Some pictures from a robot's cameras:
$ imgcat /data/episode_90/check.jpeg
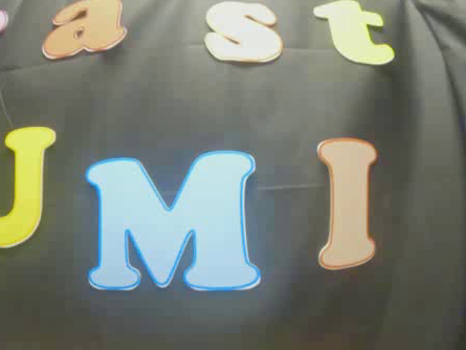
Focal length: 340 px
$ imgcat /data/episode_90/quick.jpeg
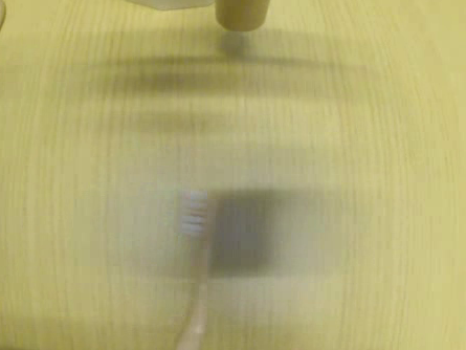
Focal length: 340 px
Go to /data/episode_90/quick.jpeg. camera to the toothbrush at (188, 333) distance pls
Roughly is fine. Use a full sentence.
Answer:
The z-distance from the camera to the toothbrush at (188, 333) is 13 cm.
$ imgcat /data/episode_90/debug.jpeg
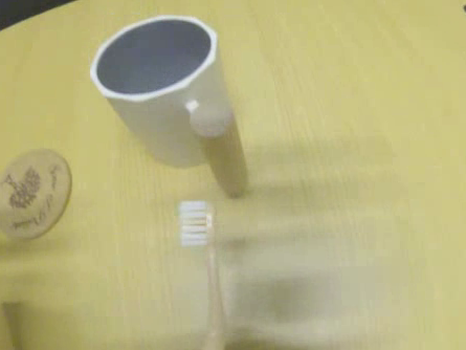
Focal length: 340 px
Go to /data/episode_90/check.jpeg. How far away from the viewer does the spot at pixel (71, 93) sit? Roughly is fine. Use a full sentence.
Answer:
Looking through the camera, the spot at pixel (71, 93) is about 77 cm away.
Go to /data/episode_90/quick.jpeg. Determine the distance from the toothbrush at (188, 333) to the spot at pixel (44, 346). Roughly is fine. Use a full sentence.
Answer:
The straight-line distance between the toothbrush at (188, 333) and the spot at pixel (44, 346) is 7 cm.
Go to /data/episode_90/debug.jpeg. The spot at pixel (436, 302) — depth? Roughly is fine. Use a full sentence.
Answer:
The camera's distance to the spot at pixel (436, 302) comes out to 20 cm.
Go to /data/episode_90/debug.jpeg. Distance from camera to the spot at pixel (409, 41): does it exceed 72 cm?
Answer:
nope
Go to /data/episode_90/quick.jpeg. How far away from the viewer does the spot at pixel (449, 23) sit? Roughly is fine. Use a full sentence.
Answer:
In camera coordinates, the spot at pixel (449, 23) has a depth of 19 cm.
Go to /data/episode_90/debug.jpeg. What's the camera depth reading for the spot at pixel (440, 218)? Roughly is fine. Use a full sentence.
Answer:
The camera's distance to the spot at pixel (440, 218) comes out to 23 cm.
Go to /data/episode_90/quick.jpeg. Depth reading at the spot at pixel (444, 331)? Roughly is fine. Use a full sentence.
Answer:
By my estimate, the spot at pixel (444, 331) is 14 cm from the camera.
